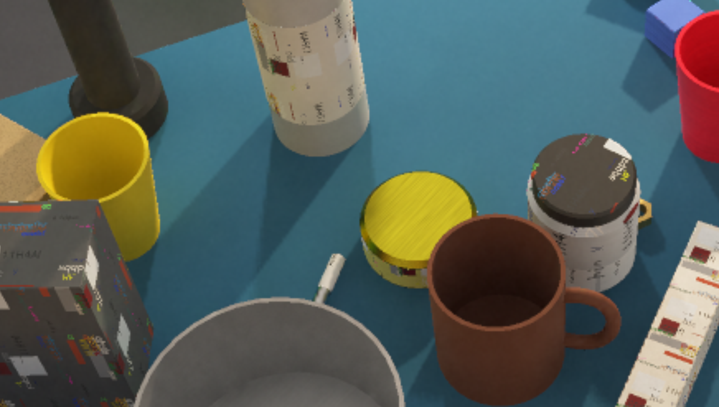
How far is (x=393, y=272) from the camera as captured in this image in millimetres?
1047

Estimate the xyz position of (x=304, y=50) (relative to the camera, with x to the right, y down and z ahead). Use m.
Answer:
(-0.039, -0.108, 1.035)

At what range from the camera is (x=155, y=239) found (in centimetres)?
110.7

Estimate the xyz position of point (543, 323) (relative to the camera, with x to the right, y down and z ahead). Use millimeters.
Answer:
(116, 76, 929)

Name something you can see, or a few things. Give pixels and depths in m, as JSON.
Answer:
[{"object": "jar", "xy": [587, 206], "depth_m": 0.967}, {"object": "box", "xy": [668, 363], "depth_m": 0.953}]

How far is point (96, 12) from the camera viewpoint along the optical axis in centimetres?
105.8

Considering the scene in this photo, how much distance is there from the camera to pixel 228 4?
2.144m

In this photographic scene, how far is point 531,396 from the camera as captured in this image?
998 mm

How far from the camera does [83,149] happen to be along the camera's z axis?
42.55 inches

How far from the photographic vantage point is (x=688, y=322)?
96.8cm

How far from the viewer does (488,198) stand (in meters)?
1.099
